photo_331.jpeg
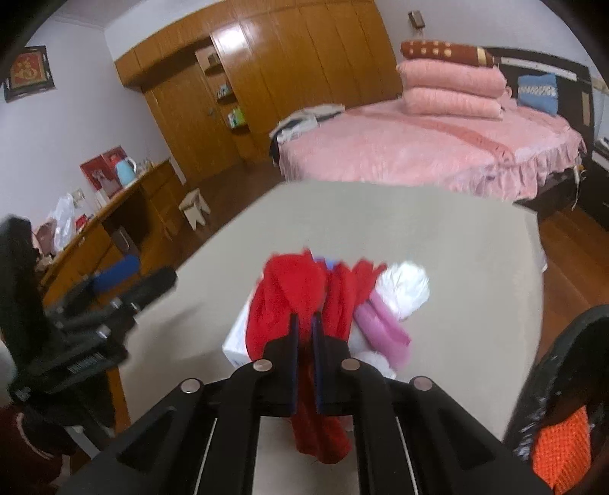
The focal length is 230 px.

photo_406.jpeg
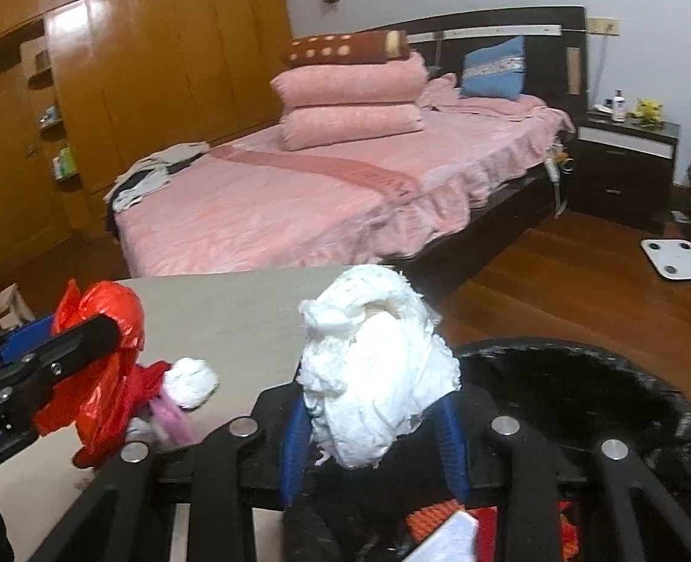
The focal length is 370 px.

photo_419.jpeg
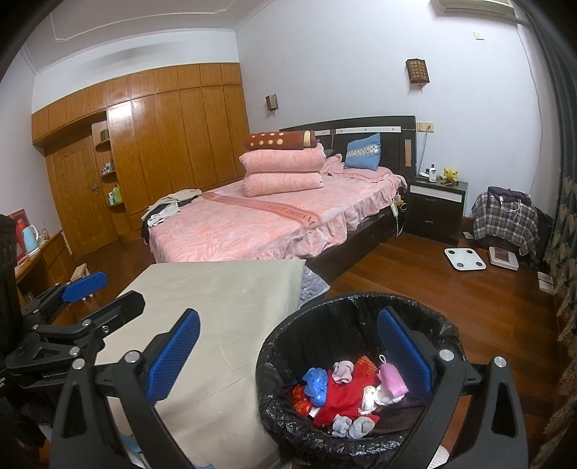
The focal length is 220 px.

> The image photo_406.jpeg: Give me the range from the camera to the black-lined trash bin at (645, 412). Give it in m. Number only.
0.234
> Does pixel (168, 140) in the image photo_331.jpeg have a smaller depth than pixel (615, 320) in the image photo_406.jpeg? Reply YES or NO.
NO.
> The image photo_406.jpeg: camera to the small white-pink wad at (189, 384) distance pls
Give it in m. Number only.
0.360
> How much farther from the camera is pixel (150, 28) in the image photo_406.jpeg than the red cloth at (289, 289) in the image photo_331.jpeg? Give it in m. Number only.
2.176
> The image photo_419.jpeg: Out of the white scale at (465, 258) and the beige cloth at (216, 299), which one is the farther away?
white scale
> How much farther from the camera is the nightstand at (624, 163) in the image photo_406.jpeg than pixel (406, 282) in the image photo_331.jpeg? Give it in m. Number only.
1.019
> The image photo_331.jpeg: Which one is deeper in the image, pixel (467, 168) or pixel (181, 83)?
pixel (181, 83)
